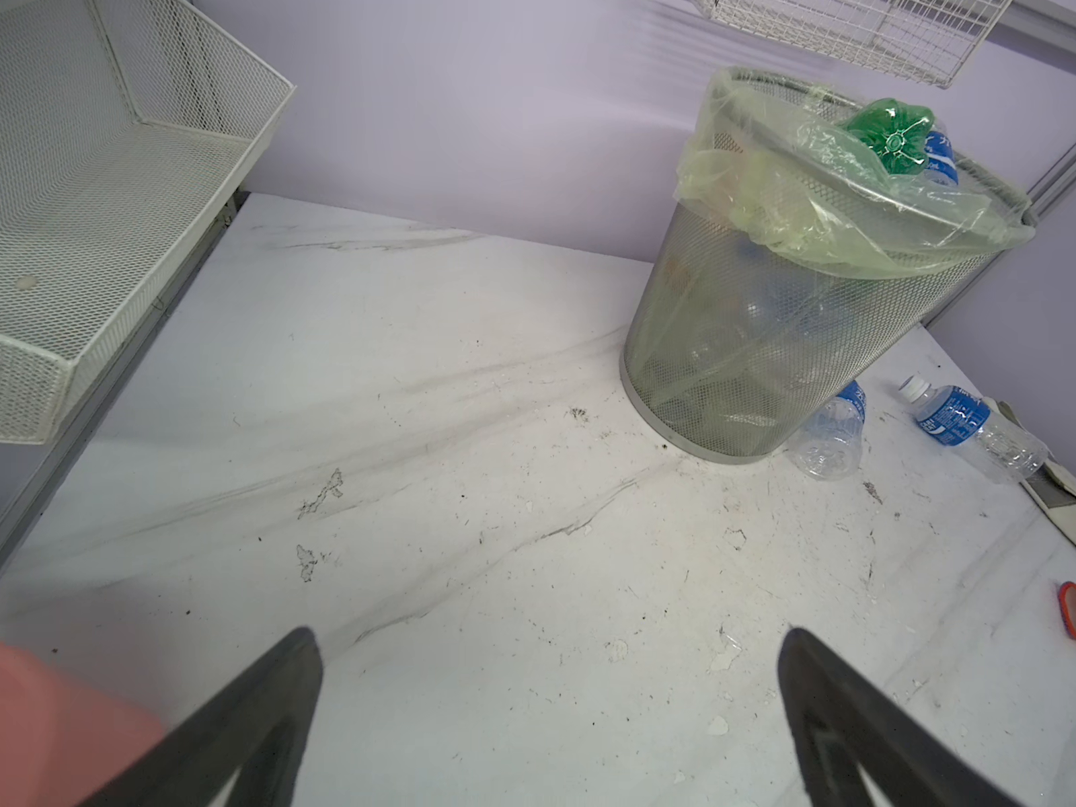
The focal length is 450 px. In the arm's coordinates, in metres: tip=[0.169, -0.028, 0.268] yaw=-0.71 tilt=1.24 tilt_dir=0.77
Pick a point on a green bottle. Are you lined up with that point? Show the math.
Green bottle: pixel (890, 124)
Where the gripper would land if it went straight down: (449, 794)
Error right in the image ≈ 0.248 m
Error up in the image ≈ 0.332 m
Image right, in the arm's axes = (cos(yaw), sin(yaw)) = (cos(-0.71), sin(-0.71)) = (0.758, -0.652)
Image up, in the arm's axes = (-sin(yaw), cos(yaw)) = (0.652, 0.758)
Move = error right * image right + error up * image up = 0.248 * (0.758, -0.652) + 0.332 * (0.652, 0.758) = (0.404, 0.090) m
Goal = tip + move = (0.169, -0.028) + (0.404, 0.090) = (0.573, 0.062) m
Length of the move = sqrt(0.404^2 + 0.090^2) = 0.414 m
Lined up (within 0.02 m)? 0.414 >= 0.02, so no
